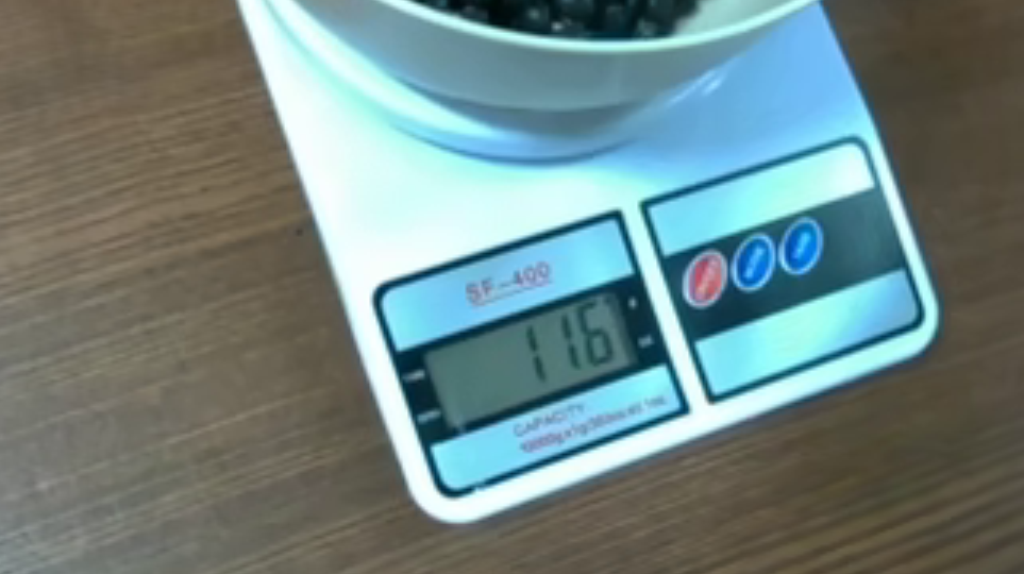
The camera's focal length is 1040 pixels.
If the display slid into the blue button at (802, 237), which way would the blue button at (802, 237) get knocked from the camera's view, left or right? Right
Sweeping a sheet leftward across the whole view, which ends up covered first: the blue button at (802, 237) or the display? The blue button
